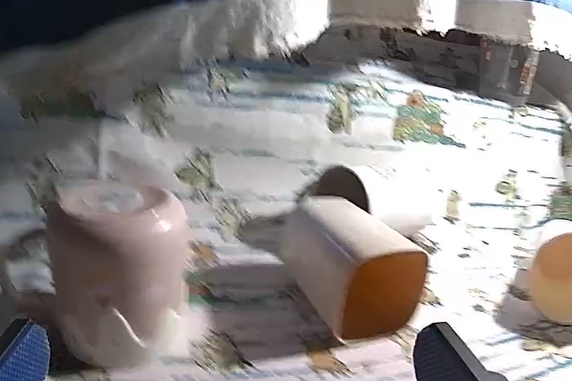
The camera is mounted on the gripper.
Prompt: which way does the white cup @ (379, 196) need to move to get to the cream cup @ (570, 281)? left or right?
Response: right

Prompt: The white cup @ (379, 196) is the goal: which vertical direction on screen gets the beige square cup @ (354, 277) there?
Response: up

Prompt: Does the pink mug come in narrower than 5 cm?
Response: Nope

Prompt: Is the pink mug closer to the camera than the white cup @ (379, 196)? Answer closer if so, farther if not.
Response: closer

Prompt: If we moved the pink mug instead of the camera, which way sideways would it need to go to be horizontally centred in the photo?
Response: right

